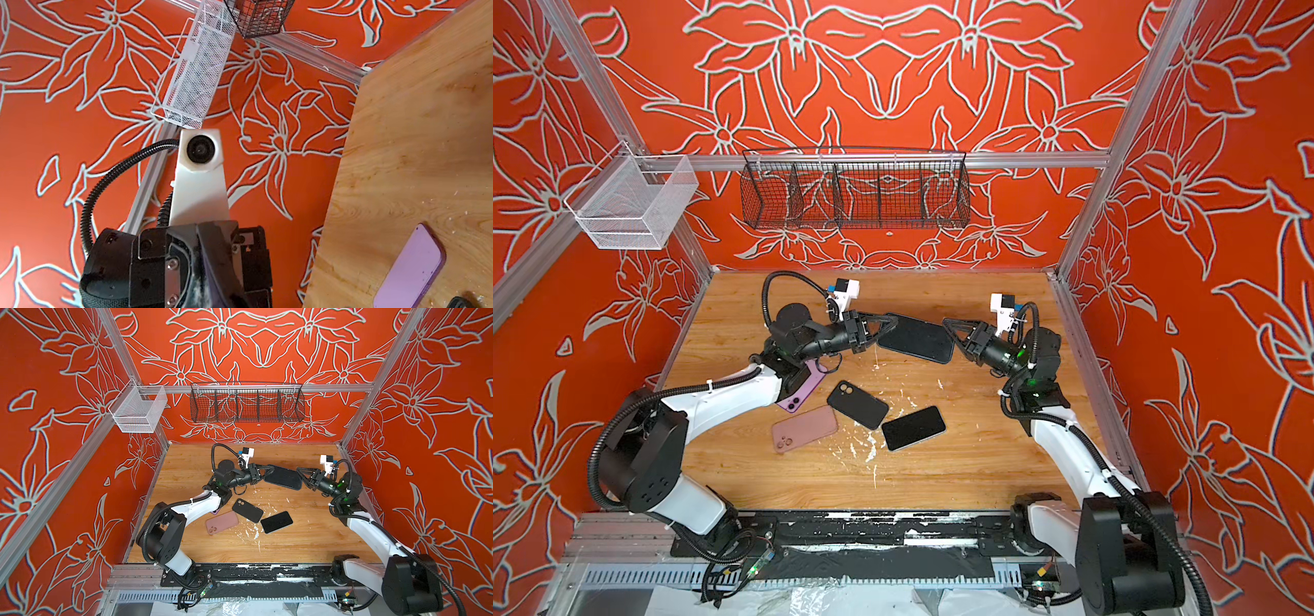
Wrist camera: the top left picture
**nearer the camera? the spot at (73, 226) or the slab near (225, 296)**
The slab near (225, 296)

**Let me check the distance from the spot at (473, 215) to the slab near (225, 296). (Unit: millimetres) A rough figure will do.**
373 millimetres

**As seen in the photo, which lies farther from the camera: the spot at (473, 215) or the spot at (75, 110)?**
The spot at (75, 110)

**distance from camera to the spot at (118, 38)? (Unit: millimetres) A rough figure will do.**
863 millimetres

